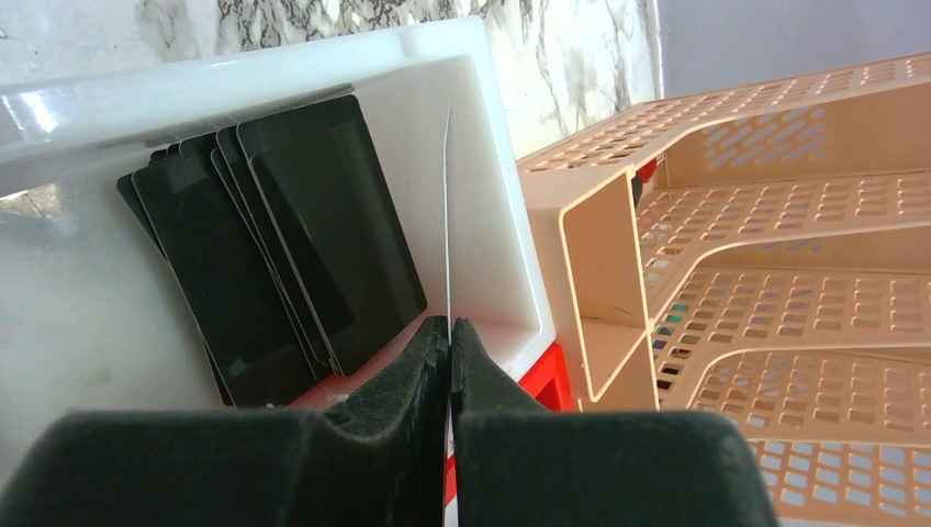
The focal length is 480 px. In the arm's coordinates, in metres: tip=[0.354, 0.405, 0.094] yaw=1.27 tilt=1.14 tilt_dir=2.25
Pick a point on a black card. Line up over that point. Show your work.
Black card: pixel (214, 258)
Spot straight below the gripper: (355, 315)
Gap right in the picture ≈ -0.049 m
Gap up in the picture ≈ 0.022 m
Picture right, in the arm's axes = (cos(yaw), sin(yaw)) = (cos(1.27), sin(1.27)) = (0.296, 0.955)
Picture up, in the arm's axes = (-sin(yaw), cos(yaw)) = (-0.955, 0.296)
Move = gap right × picture right + gap up × picture up = -0.049 × (0.296, 0.955) + 0.022 × (-0.955, 0.296) = (-0.036, -0.040) m
Goal = tip + move = (0.354, 0.405) + (-0.036, -0.040) = (0.318, 0.365) m
Distance to move = √((-0.036)² + (-0.040)²) = 0.054 m
Lined up to begin with (within 0.02 m)? 0.054 ≥ 0.02, so no
